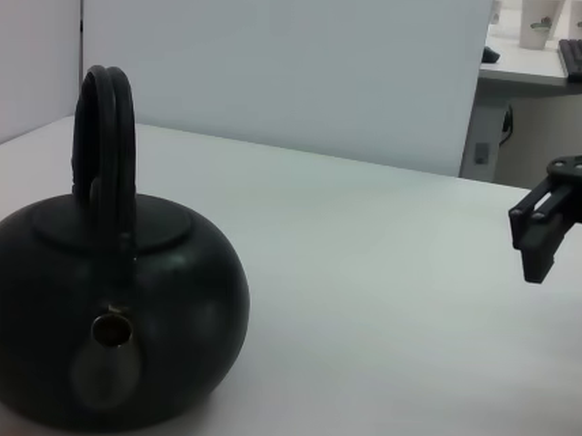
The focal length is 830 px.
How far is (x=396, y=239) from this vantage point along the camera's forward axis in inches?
24.54

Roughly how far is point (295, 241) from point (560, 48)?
147.5 centimetres

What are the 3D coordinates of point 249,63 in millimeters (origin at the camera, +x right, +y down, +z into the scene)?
(-41, -154, 818)

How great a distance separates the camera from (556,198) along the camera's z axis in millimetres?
372

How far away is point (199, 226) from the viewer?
1.306ft

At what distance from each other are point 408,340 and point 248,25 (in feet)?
1.406

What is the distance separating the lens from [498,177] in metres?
1.868

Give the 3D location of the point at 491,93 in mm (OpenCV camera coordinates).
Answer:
(415, -260, 1738)

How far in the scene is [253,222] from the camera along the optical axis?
0.628 m

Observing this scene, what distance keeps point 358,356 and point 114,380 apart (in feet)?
0.568

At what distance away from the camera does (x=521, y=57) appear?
1841mm

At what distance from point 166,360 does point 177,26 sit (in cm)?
54.0

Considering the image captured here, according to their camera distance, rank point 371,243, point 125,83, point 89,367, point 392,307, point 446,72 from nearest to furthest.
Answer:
point 89,367 < point 125,83 < point 392,307 < point 371,243 < point 446,72

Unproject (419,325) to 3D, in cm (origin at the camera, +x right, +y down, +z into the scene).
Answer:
(7.7, 6.4, 50.0)

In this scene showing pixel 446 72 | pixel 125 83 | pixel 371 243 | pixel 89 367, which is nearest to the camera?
pixel 89 367

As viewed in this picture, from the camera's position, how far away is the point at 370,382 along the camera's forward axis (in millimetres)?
436

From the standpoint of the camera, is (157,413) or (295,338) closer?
(157,413)

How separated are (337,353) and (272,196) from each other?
0.250m

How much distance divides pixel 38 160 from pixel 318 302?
0.323m

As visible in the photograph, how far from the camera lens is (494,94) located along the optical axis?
1.737 m

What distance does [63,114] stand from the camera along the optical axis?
2.771 feet

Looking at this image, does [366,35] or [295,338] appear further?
[366,35]

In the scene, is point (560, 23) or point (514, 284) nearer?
point (514, 284)
